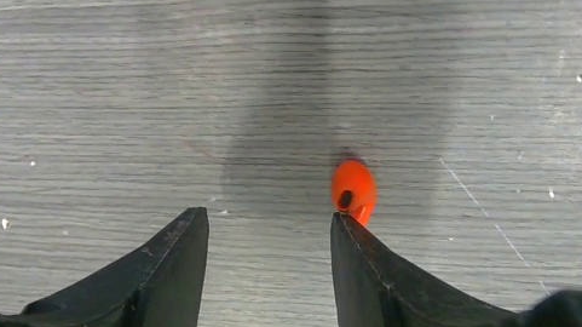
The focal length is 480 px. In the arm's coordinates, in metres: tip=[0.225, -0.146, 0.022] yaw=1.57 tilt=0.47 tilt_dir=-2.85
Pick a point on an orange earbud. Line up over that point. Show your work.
Orange earbud: pixel (353, 189)
Spot straight below the gripper: (272, 201)
Offset right in the picture ~ 0.026 m
Offset up in the picture ~ 0.012 m
Picture right, in the arm's axes = (cos(yaw), sin(yaw)) = (cos(1.57), sin(1.57)) = (0.001, 1.000)
Picture up, in the arm's axes = (-sin(yaw), cos(yaw)) = (-1.000, 0.001)
Move = offset right * picture right + offset up * picture up = 0.026 * (0.001, 1.000) + 0.012 * (-1.000, 0.001) = (-0.012, 0.026) m
New position = tip + move = (0.225, -0.146) + (-0.012, 0.026) = (0.213, -0.120) m
Distance to move = sqrt((-0.012)**2 + 0.026**2) = 0.029 m
Lined up already (within 0.02 m)? 0.029 >= 0.02, so no
